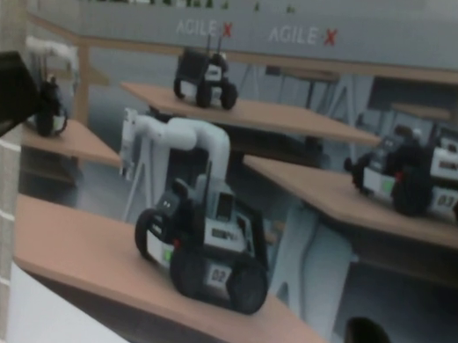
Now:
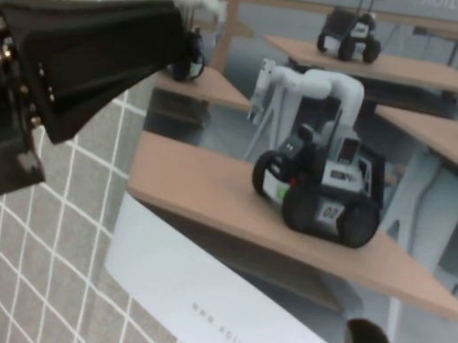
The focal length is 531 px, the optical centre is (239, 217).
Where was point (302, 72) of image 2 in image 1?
[165, 121]
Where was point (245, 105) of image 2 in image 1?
[115, 159]
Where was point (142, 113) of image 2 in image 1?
[14, 174]
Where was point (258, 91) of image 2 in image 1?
[126, 143]
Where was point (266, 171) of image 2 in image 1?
[148, 231]
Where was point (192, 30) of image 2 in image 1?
[48, 80]
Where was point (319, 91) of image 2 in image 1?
[185, 141]
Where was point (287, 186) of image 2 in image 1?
[171, 248]
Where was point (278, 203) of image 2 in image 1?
[165, 267]
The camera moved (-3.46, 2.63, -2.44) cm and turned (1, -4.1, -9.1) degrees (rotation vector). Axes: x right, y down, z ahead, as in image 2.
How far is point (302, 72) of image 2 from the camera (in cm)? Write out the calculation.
Same point in image 1: (165, 121)
Lens distortion: small
Corrected for the turn = (165, 121) rotated by (-1, 4.1, 9.1) degrees = (219, 124)
Parallax in x = 219 - 302 = -83 px
Pixels from centre = 219 - 239 = -20 px
Depth = (focal length * move right - pixels from centre * move ahead) / parallax = (531 * (-3.46) - (-20) * (-2.44)) / (-83) = (-1837.26 - 48.8) / (-83) = -1886.06 / (-83) = 22.7 cm
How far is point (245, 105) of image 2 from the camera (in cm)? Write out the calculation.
Same point in image 1: (115, 159)
Lens distortion: small
Corrected for the turn = (115, 159) rotated by (-1, 4.1, 9.1) degrees = (164, 153)
Parallax in x = 164 - 245 = -81 px
Pixels from centre = 164 - 239 = -75 px
Depth = (focal length * move right - pixels from centre * move ahead) / parallax = (531 * (-3.46) - (-75) * (-2.44)) / (-81) = (-1837.26 - 183) / (-81) = -2020.26 / (-81) = 24.9 cm
